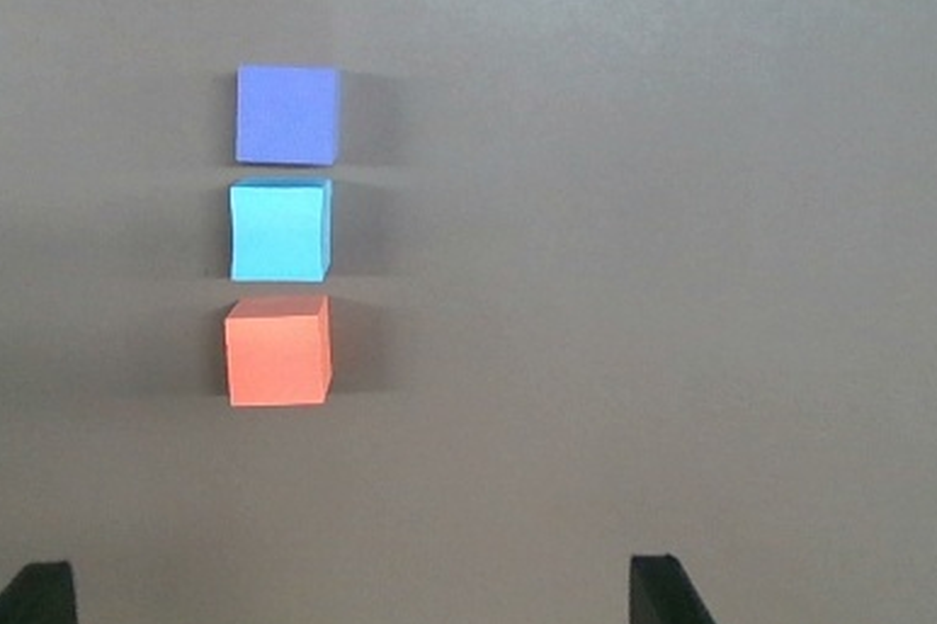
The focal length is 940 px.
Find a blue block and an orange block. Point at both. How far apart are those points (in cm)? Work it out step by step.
Blue block: pixel (277, 214), depth ≈ 60.8 cm
Orange block: pixel (277, 336), depth ≈ 61.6 cm
Offset in the image plane ≈ 7.9 cm
Depth offset = 61.6 - 60.8 = 0.8 cm
Total distance = √(offset in the image plane² + depth offset²) = √(7.9² + 0.8²) = 7.9 cm
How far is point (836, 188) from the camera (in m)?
0.657
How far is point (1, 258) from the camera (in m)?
0.670
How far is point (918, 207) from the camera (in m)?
0.659
